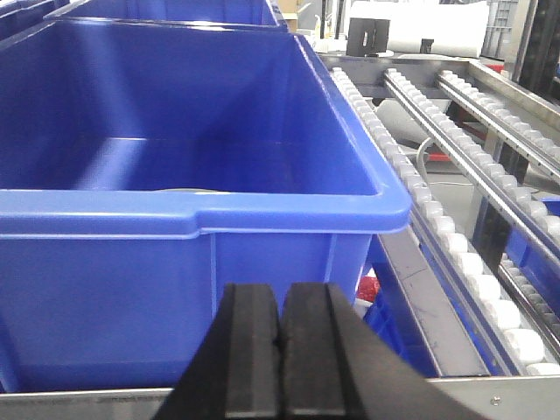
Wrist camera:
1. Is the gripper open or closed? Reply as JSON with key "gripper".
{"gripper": "closed"}
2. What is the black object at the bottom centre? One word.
Gripper
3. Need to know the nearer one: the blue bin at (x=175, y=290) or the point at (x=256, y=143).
The blue bin at (x=175, y=290)
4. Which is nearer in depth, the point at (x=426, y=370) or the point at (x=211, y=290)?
The point at (x=211, y=290)
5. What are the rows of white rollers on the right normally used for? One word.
Conveying
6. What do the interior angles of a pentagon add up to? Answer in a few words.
540 degrees
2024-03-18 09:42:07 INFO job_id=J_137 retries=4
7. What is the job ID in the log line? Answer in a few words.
J_137
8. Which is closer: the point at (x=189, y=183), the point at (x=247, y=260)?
The point at (x=247, y=260)
